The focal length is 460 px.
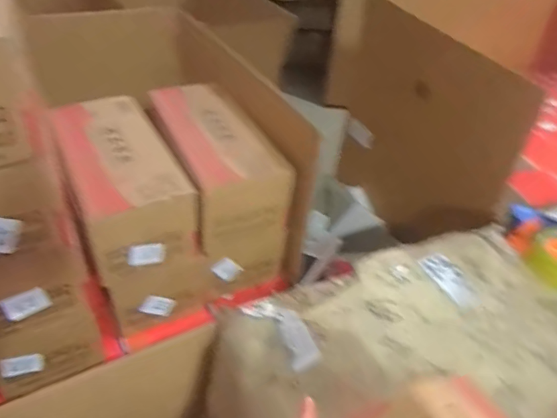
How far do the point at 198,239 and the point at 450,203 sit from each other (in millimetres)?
685

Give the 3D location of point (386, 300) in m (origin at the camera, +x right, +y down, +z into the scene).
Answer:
(0.157, 0.133, 0.672)

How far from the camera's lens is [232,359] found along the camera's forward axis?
0.609 m

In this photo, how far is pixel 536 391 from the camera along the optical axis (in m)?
0.565

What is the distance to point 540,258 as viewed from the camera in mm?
750

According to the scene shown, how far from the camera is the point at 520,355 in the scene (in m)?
0.614

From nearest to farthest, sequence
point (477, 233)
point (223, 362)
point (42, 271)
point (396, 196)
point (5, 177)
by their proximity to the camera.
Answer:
1. point (5, 177)
2. point (42, 271)
3. point (223, 362)
4. point (477, 233)
5. point (396, 196)

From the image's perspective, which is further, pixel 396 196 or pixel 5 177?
pixel 396 196

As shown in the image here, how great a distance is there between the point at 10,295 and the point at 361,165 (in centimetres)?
101.1

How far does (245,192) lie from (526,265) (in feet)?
1.596

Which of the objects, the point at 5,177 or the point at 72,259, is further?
the point at 72,259

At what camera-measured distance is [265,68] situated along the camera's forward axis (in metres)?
1.798

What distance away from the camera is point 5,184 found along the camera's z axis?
42.0 centimetres

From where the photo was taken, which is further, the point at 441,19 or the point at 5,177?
the point at 441,19

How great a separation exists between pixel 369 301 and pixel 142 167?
367 millimetres

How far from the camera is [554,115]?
56.61 inches

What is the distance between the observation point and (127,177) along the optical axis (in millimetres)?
595

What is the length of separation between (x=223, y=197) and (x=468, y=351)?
0.383 m

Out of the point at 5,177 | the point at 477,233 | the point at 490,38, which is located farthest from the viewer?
the point at 490,38

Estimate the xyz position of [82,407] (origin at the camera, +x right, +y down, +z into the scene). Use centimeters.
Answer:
(-26.1, 26.4, 61.4)

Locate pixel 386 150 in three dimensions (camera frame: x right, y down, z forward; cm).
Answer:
(29.5, -16.0, 125.7)

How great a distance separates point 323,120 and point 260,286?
1460mm

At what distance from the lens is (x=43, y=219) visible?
45.6cm
